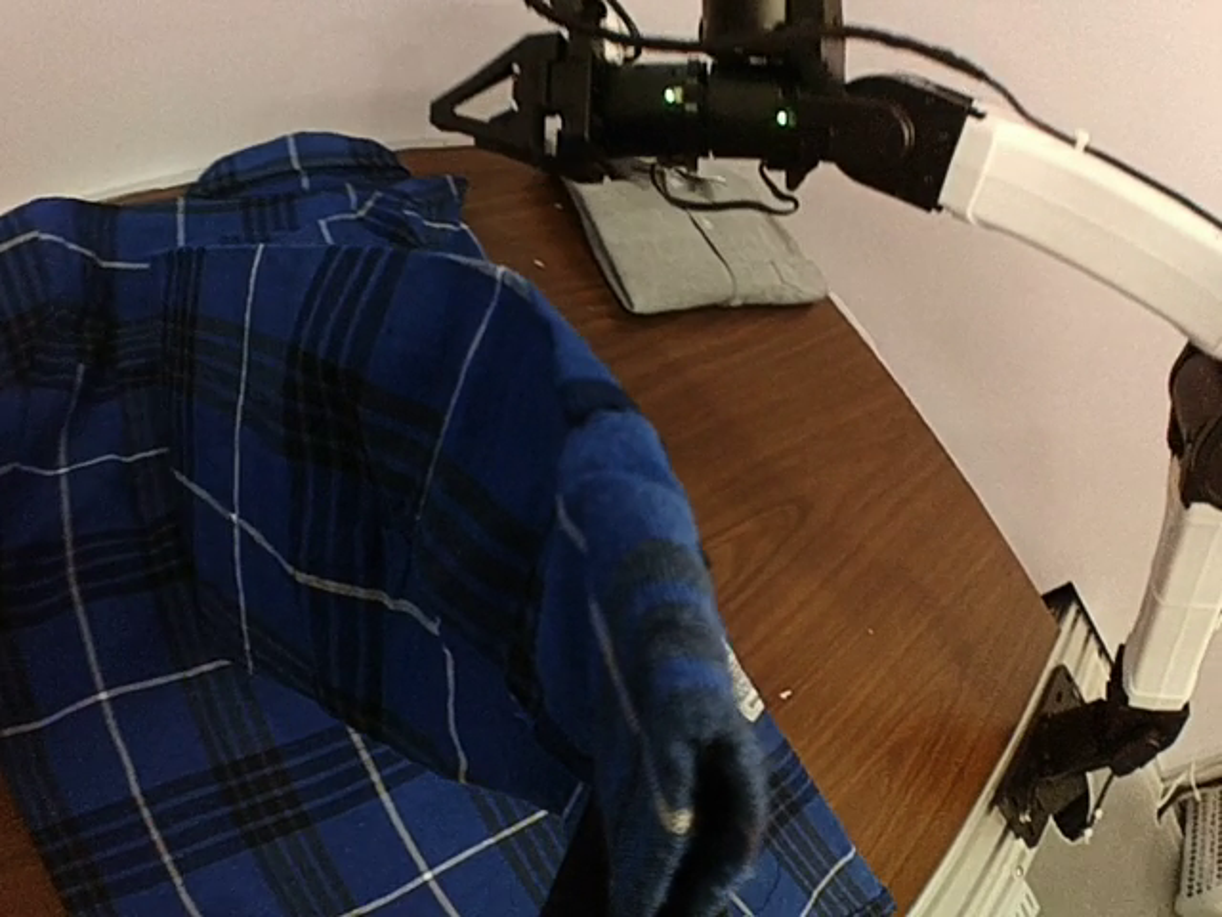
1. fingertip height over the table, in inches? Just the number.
8.5
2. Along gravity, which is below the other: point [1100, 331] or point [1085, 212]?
point [1100, 331]
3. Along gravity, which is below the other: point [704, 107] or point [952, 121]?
point [704, 107]
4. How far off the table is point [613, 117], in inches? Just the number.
6.8
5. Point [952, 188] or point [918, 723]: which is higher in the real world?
point [952, 188]
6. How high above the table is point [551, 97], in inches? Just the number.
6.7
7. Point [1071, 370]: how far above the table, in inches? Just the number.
5.8
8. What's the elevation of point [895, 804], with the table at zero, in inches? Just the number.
0.0
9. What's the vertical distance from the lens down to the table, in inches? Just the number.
12.3
